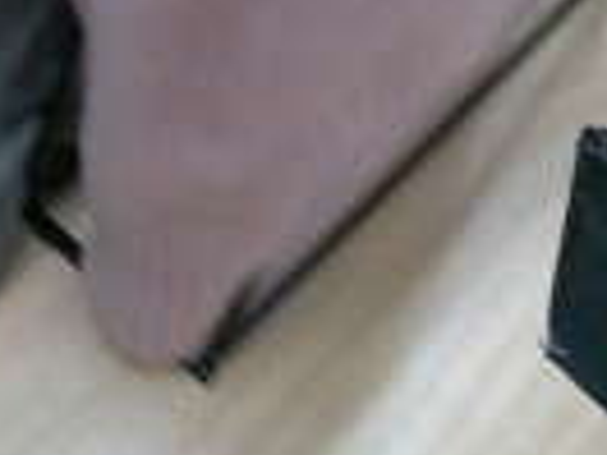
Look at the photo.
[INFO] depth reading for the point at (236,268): 20.7 cm
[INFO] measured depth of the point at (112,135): 17.2 cm
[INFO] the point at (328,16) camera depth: 14.3 cm
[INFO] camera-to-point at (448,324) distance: 25.4 cm
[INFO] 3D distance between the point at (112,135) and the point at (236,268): 4.6 cm
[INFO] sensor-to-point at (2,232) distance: 23.5 cm
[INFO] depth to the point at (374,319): 25.2 cm
